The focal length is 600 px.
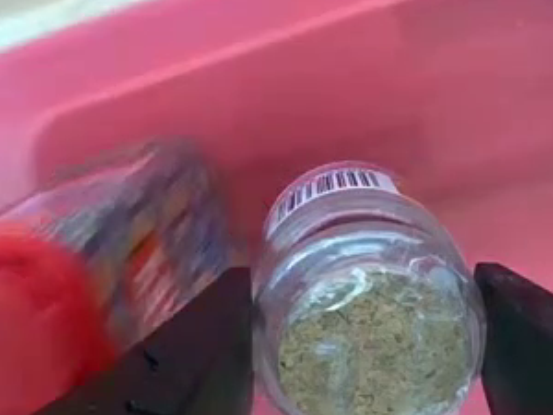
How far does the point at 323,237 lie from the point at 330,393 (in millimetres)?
24

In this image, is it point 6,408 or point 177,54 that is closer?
point 6,408

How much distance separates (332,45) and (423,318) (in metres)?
0.081

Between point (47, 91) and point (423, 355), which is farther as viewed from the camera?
point (47, 91)

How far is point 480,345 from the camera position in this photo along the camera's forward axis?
90mm

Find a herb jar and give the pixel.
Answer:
(369, 321)

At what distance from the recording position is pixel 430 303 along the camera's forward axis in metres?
0.088

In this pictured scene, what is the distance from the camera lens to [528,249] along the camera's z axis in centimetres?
15.5

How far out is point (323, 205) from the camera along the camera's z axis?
10.8 centimetres

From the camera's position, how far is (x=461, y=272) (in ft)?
0.304

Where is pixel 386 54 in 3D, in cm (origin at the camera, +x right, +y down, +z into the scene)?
(2.7, -3.8, 14.5)

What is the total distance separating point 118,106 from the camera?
15.9 centimetres

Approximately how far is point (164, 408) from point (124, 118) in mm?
111

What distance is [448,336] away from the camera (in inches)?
3.50

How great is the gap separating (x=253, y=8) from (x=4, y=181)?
0.083 meters

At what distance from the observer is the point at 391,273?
0.088 meters

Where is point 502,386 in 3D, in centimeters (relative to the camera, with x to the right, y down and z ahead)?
(3.4, 2.7, 8.8)

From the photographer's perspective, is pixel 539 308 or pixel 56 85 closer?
pixel 539 308
